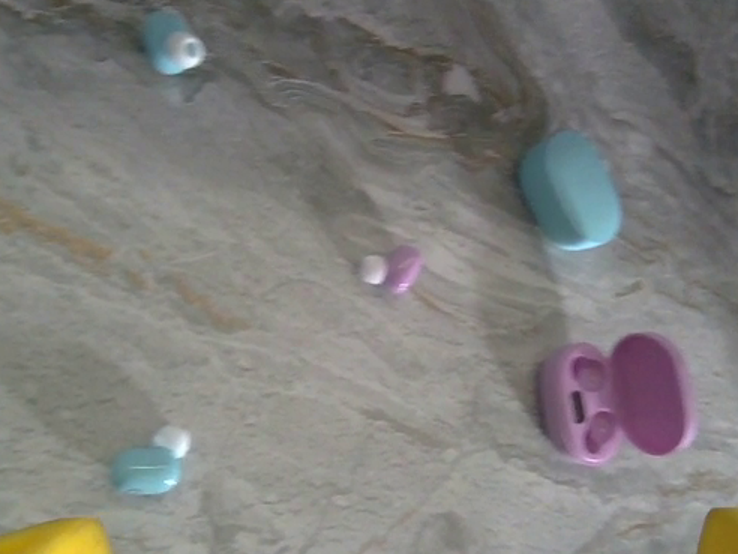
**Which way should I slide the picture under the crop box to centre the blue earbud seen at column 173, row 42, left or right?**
right

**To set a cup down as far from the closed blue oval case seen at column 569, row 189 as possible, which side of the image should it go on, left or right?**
left

